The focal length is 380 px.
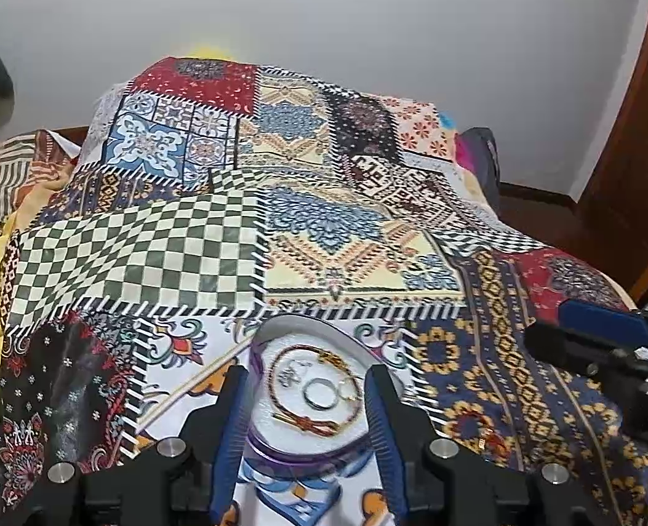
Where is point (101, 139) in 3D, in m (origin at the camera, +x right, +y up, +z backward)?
(-0.334, 0.192, -0.482)

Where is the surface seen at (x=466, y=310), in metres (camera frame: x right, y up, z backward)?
(0.122, -0.039, -0.306)

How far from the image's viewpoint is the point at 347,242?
0.33 m

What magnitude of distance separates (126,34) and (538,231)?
204.3 centimetres

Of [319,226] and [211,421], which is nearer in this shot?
[211,421]

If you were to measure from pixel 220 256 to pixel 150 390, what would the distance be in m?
0.12

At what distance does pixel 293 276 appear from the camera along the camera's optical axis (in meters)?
0.29

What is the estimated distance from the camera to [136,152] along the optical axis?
470 millimetres

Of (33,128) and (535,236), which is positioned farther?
(535,236)

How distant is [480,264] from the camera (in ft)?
1.13

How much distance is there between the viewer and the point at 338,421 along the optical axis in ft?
0.66

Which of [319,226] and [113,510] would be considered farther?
[319,226]

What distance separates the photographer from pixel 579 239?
1775mm

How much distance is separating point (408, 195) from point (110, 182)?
464 mm

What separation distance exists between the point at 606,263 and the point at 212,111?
1.96m

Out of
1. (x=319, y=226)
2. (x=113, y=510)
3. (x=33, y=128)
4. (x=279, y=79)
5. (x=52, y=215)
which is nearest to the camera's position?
(x=113, y=510)

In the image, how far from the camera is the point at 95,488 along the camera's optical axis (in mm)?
59

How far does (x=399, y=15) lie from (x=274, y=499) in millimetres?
1545

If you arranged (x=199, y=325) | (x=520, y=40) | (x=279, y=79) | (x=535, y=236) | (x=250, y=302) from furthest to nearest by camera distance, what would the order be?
(x=535, y=236), (x=520, y=40), (x=279, y=79), (x=250, y=302), (x=199, y=325)

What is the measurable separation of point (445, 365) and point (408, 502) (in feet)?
0.78

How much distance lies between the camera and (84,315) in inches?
8.90

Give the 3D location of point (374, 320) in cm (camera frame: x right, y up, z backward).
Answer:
(3.9, -4.4, -28.7)

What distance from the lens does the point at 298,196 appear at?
377mm
